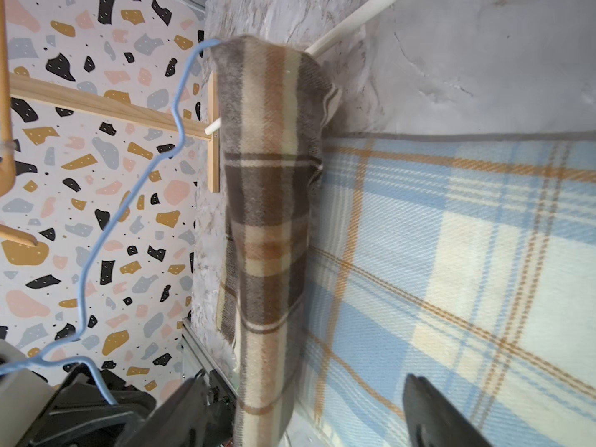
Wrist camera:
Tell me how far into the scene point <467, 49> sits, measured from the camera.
8.2 inches
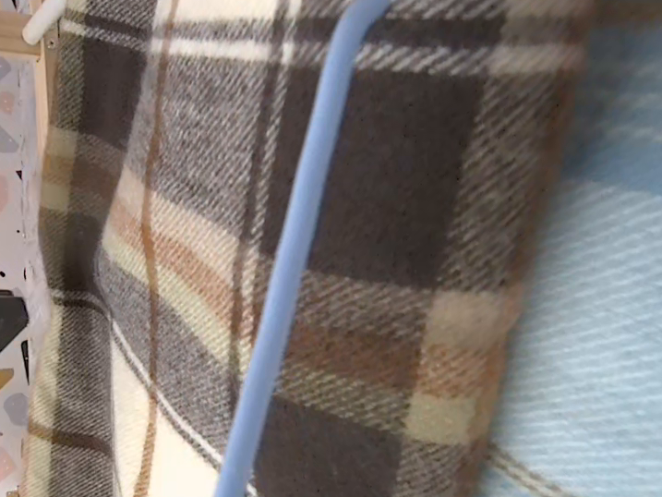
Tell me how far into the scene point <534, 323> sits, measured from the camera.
6.6 inches
